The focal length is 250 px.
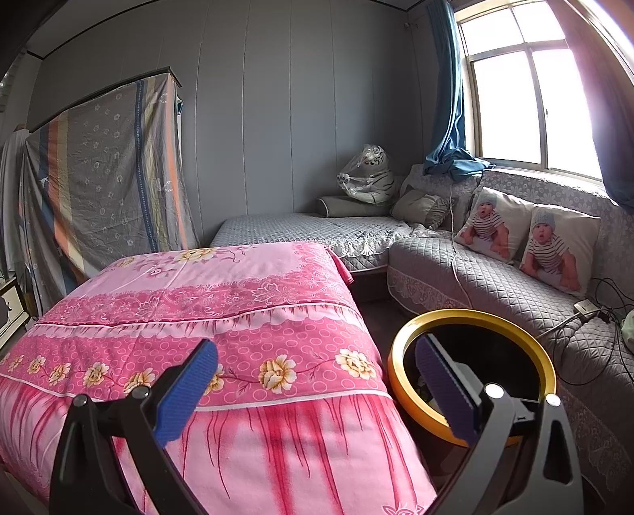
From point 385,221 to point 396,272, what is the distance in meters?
0.649

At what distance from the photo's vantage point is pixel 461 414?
0.060 m

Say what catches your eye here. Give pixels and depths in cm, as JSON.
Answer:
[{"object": "yellow-rimmed bin", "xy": [511, 362], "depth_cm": 29.7}, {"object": "pink floral cloth", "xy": [220, 319], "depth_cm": 35.3}]

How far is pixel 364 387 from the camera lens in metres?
0.225

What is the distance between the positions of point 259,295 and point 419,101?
2.702m

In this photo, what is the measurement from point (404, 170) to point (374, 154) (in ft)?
1.740

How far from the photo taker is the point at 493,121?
4.814 ft

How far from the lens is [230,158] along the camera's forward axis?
1835 mm

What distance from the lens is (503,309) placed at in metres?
0.600

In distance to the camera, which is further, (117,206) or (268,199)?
(268,199)

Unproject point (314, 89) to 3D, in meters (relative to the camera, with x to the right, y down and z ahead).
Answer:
(-0.022, -1.499, 1.826)

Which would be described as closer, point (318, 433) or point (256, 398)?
point (318, 433)

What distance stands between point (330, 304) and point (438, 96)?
2038 millimetres

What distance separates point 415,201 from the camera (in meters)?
1.706

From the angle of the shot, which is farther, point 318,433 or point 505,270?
point 505,270

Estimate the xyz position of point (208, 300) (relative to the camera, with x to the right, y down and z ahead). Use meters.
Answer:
(-0.196, 0.077, 0.411)

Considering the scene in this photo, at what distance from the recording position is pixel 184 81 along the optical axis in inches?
58.06

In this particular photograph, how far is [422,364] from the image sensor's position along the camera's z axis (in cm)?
9.8
